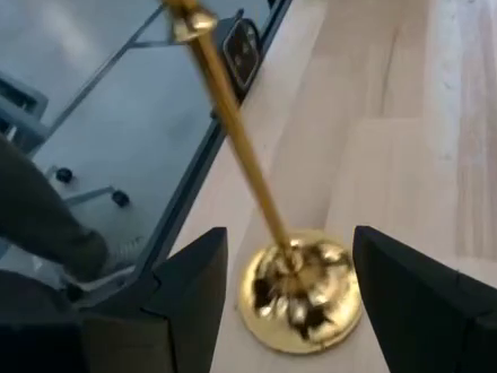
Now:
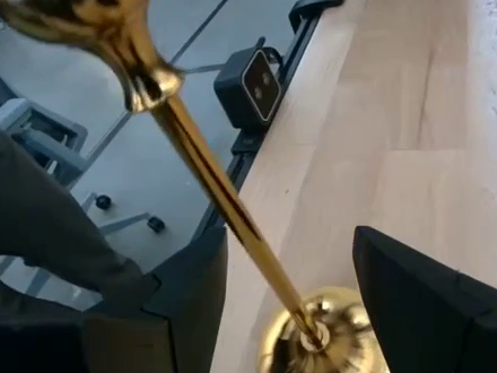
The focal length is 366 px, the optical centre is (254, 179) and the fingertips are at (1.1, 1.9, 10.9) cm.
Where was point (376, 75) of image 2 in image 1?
[346, 50]
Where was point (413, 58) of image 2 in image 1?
[380, 36]
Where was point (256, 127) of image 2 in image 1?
[236, 91]
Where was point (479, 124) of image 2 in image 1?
[432, 97]
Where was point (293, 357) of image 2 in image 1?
[272, 285]
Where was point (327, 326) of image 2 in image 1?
[301, 255]
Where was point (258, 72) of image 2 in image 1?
[238, 42]
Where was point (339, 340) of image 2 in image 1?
[310, 268]
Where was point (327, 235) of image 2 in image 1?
[299, 187]
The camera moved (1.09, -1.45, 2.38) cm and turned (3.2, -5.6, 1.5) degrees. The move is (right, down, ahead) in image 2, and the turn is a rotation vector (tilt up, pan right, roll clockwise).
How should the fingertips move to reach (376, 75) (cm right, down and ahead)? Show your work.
In image 1: (346, 50)
Lens distortion: small
Corrected for the turn = (346, 50) rotated by (-3.2, 5.6, -1.5) degrees = (380, 66)
Parallax in y = 66 - 75 = -9 px, too small to triangulate
Depth ≈ 29.5 cm
Right of the camera = (x - centre x) × depth / focal length = (376 - 254) × 29.5 / 366 = 9.8 cm
Down from the camera = (y - centre y) × depth / focal length = (75 - 179) × 29.5 / 366 = -8.4 cm
From the fingertips = (right, down, depth) - fingertips = (9.8, -8.4, 29.5) - (1.1, 1.9, 10.9) = (8.7, -10.3, 18.6) cm
Between the fingers? no
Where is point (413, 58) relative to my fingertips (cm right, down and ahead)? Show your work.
In image 1: (380, 36)
Lens distortion: small
Corrected for the turn = (380, 36) rotated by (-3.2, 5.6, -1.5) degrees = (415, 50)
Parallax in y = 50 - 58 = -8 px, too small to triangulate
Depth ≈ 29.2 cm
Right of the camera ≈ 12.8 cm
Down from the camera ≈ -9.8 cm
From the fingertips = (right, down, depth) - fingertips = (12.8, -9.8, 29.2) - (1.1, 1.9, 10.9) = (11.7, -11.7, 18.3) cm
Between the fingers? no
